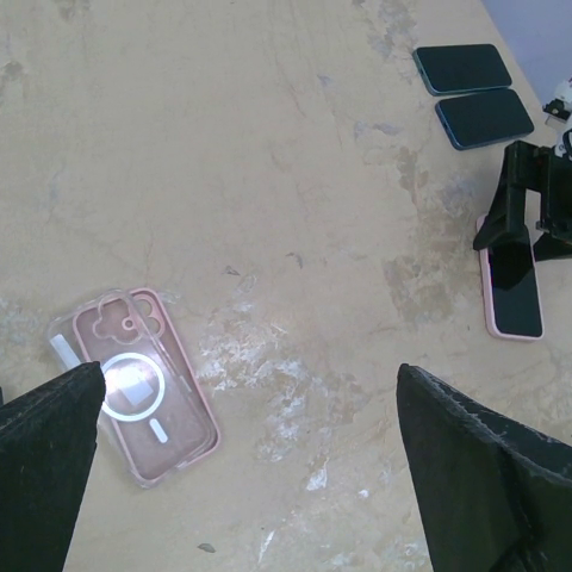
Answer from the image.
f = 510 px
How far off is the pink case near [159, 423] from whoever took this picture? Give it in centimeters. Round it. About 41 centimetres from the camera.
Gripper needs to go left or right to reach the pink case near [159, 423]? Should be left.
